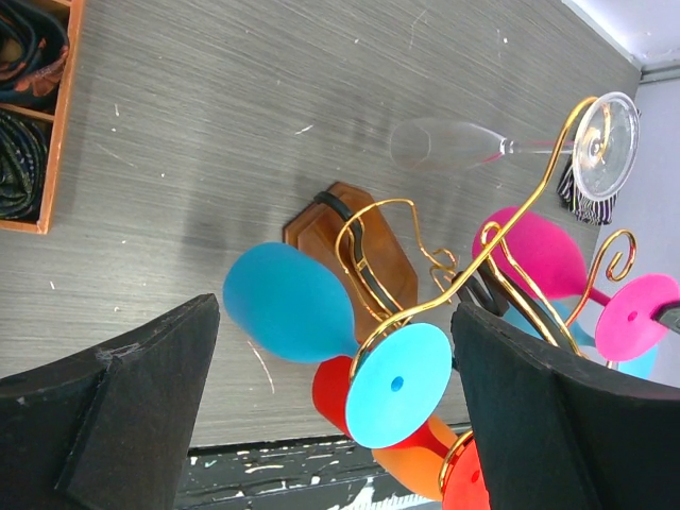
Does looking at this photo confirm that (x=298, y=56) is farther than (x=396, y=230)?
No

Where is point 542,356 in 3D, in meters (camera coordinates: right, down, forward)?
(0.045, 0.022, 0.092)

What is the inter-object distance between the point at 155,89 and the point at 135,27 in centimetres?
5.3

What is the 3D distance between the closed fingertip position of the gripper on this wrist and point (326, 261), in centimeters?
34.0

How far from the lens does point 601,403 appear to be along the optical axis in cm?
6.6

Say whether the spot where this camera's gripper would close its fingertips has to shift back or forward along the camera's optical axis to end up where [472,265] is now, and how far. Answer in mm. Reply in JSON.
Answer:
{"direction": "forward", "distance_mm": 95}

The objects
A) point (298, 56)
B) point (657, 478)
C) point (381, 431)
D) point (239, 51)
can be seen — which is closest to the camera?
point (657, 478)

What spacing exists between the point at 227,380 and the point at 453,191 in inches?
15.48

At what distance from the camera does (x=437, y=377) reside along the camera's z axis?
0.796 feet

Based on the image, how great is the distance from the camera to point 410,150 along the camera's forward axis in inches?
21.46

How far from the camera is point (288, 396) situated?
0.51 metres

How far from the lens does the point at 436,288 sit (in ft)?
2.01

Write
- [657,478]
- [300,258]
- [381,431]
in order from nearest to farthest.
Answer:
1. [657,478]
2. [381,431]
3. [300,258]

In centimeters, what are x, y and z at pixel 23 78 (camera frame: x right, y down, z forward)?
(-21.3, -12.0, 27.7)

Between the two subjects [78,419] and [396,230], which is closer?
[78,419]

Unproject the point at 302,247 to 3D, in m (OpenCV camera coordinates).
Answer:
(-0.043, -0.011, 0.470)

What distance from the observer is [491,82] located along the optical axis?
0.60m

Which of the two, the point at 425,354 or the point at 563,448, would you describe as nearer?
the point at 563,448

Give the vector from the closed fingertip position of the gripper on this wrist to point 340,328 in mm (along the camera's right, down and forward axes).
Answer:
(2, 30, 124)

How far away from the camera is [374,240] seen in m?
0.52

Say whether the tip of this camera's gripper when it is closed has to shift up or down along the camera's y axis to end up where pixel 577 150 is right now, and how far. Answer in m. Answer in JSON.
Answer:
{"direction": "up", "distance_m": 0.085}

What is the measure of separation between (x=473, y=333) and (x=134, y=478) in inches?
3.80

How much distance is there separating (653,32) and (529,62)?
0.29 meters

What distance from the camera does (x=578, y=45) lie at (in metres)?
0.69

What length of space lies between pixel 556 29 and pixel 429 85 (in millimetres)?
285

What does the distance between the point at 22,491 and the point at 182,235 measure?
376 mm

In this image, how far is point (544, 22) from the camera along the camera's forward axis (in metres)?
0.64
